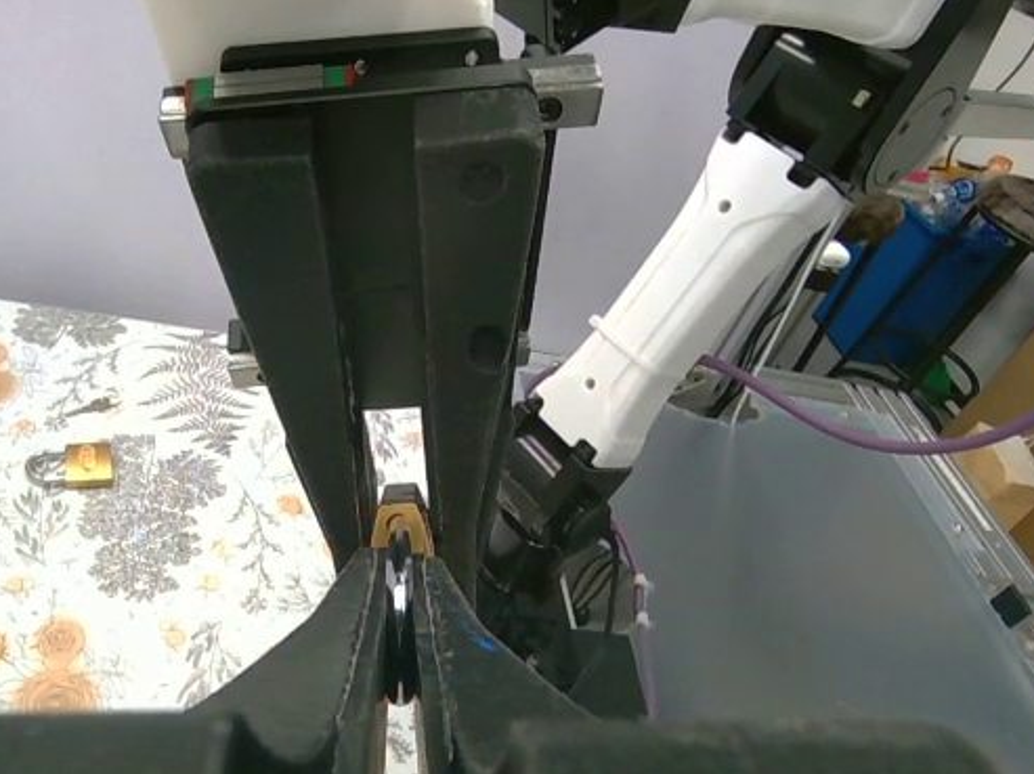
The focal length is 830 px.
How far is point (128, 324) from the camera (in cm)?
71.5
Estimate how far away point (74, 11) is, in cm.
58.3
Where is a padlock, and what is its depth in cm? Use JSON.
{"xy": [87, 462], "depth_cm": 58.6}
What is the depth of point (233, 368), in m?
0.22
